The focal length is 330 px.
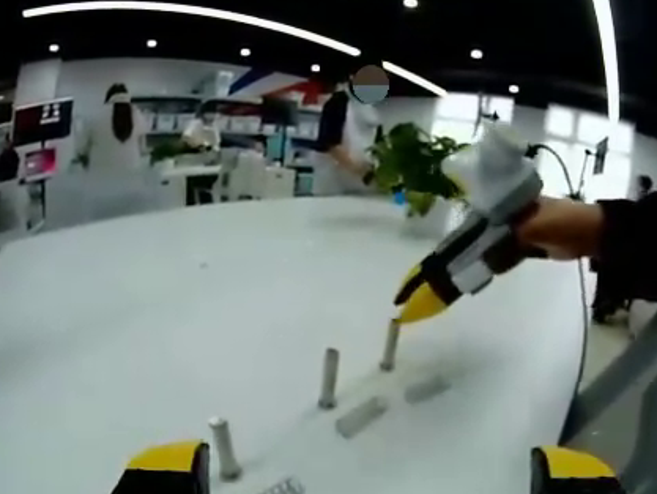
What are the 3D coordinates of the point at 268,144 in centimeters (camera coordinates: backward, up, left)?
(-434.4, 139.1, 83.3)

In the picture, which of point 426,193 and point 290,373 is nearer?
point 290,373

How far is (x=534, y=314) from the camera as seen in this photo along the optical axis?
49.3 cm

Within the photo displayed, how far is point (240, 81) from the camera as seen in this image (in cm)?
468.1

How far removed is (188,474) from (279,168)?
10.832 feet

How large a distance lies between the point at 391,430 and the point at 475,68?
4.994 m

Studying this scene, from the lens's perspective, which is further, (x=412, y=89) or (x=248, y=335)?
(x=412, y=89)

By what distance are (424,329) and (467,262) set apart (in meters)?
0.184

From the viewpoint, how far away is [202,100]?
4450 mm

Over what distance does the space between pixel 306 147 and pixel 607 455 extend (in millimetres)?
5369

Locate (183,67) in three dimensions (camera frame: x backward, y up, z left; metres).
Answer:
(-4.144, 2.715, 2.235)

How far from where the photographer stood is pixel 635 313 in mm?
2253

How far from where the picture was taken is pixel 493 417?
25.8 centimetres

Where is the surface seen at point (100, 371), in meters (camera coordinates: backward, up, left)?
(-0.276, -0.117, 0.249)

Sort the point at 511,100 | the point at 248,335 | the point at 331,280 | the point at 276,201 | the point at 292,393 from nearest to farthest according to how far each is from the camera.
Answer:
the point at 292,393 → the point at 248,335 → the point at 331,280 → the point at 276,201 → the point at 511,100

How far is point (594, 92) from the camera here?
297.9cm

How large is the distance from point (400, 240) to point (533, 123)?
4.303 metres

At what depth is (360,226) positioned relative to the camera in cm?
103.1

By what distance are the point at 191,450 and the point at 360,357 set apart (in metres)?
0.286

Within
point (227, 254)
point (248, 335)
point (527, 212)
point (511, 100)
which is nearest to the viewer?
point (527, 212)

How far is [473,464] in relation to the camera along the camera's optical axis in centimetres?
20.5

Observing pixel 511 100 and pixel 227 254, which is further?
pixel 511 100

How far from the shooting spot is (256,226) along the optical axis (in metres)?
0.919
